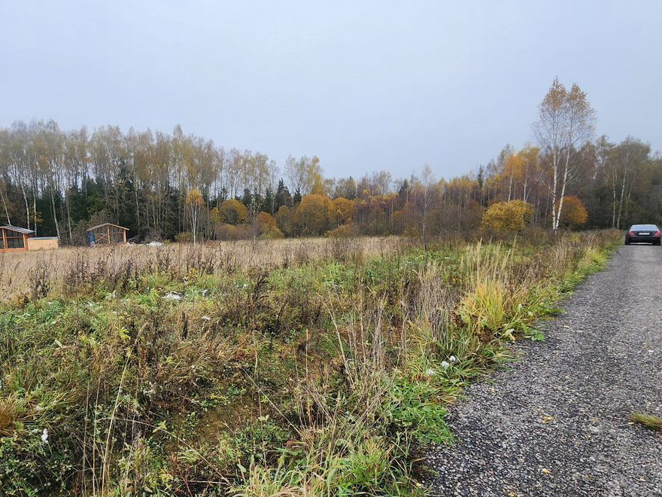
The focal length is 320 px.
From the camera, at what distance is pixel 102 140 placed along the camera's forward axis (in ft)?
113

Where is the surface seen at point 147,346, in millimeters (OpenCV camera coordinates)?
(-1744, 928, 2739)

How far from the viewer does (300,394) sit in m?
2.26

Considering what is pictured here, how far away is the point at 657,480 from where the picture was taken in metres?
1.93

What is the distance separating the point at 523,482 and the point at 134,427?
2316mm

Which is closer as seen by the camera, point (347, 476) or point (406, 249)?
point (347, 476)

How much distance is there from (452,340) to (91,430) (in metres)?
3.29

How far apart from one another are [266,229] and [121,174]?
2085 centimetres

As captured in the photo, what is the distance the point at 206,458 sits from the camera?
5.98 ft

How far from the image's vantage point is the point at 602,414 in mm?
2571

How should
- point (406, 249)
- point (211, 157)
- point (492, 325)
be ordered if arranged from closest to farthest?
point (492, 325)
point (406, 249)
point (211, 157)

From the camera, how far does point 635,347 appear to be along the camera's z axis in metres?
3.93

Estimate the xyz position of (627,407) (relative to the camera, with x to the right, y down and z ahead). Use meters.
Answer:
(2.01, 1.12, 2.68)

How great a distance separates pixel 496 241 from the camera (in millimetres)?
14608

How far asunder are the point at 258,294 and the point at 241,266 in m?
3.50

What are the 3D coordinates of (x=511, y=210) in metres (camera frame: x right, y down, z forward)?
(8.54, -1.87, 17.78)

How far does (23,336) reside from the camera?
2804mm

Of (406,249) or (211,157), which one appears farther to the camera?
(211,157)

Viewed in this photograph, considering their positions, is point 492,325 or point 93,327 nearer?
point 93,327

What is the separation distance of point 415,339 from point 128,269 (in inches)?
215

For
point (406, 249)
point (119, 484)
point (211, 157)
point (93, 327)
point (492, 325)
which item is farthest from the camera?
point (211, 157)

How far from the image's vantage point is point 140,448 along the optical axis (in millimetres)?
1710

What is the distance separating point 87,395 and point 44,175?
44920 millimetres
